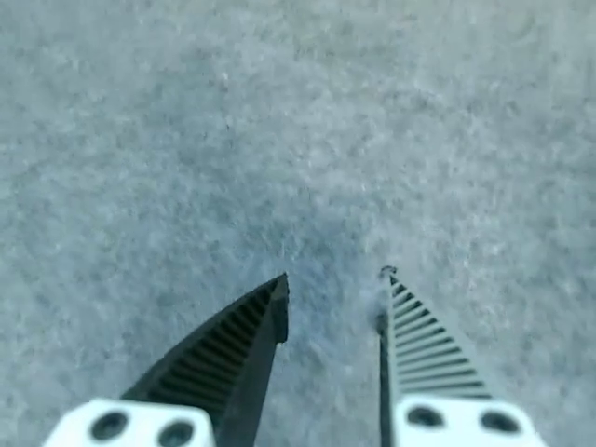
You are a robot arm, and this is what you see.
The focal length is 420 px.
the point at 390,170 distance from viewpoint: 17 centimeters
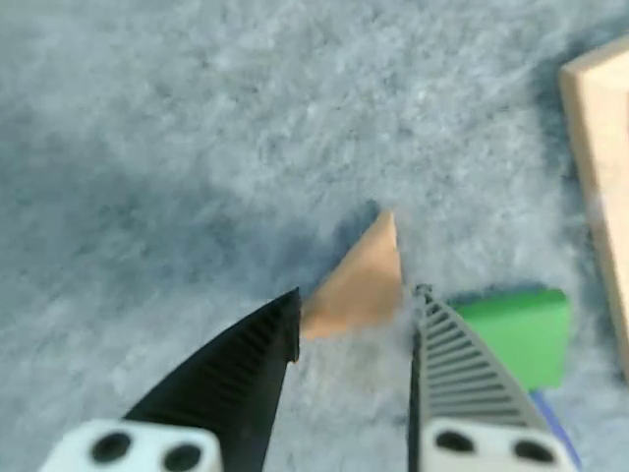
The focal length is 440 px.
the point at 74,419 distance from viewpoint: 16 centimeters
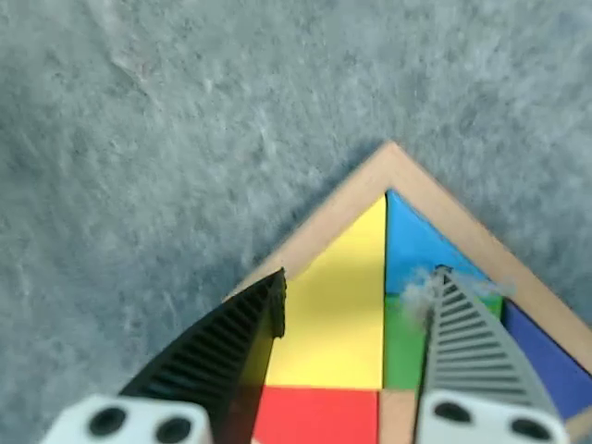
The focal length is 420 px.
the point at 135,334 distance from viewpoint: 16 centimeters
